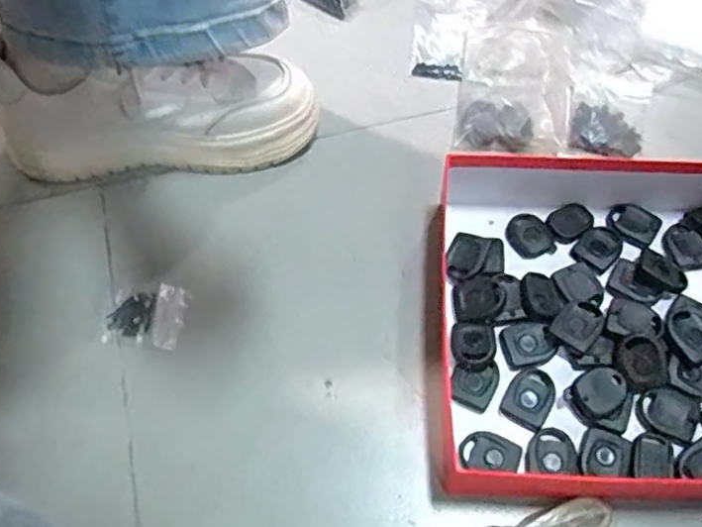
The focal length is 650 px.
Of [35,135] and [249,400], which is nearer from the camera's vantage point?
[249,400]

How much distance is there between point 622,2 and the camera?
1.927 ft

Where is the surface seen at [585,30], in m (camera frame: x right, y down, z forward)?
(0.218, -0.217, 0.595)

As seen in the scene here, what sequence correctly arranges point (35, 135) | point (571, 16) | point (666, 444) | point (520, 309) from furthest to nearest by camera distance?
point (571, 16) > point (35, 135) > point (520, 309) > point (666, 444)

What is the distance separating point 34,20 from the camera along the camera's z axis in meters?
0.427

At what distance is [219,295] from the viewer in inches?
19.61

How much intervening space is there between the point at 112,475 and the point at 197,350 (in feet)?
0.321

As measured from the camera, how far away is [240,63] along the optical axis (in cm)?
52.4

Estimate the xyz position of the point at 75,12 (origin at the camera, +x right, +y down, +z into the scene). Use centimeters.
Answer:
(-17.3, -15.8, 42.1)

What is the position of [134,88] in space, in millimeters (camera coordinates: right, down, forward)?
(-152, -123, 469)

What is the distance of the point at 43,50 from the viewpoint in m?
0.442

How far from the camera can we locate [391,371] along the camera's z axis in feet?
1.499

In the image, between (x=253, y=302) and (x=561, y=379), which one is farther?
(x=253, y=302)

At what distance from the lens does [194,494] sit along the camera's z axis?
430 millimetres

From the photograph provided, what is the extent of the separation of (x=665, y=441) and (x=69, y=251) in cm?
45.6

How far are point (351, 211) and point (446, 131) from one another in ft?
0.371

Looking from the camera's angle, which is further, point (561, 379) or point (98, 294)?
point (98, 294)

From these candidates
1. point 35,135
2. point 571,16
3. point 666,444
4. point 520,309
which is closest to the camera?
point 666,444

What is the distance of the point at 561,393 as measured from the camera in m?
0.438

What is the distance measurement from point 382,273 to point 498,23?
11.07 inches

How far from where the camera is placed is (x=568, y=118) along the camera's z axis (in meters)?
0.557

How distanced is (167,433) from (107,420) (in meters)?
0.042

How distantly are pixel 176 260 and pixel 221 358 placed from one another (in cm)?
9.0
